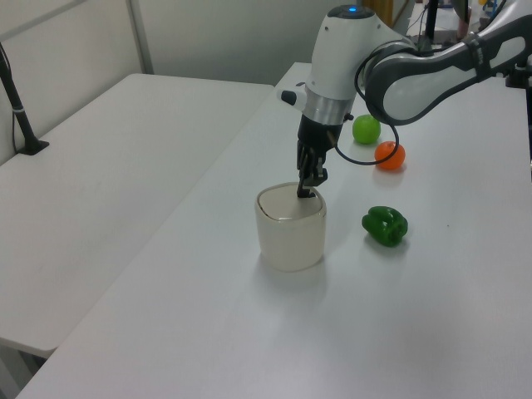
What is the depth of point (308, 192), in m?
0.972
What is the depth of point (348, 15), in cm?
75.7
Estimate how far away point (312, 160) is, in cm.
90.8
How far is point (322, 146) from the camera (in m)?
0.882
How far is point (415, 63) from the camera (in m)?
0.713
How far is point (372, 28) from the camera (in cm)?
77.0
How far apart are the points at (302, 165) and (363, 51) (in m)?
0.250
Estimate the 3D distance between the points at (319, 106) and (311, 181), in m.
0.143
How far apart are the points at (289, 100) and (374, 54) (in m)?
0.163
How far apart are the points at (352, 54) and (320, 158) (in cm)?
19.6
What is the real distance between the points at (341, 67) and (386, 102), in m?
0.104
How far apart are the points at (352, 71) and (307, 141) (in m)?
0.149
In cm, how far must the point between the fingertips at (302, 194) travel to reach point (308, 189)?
2.7
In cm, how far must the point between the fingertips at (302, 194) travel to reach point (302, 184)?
3.1
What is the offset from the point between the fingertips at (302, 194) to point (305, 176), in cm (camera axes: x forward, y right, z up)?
-4.8, 0.1, 3.4
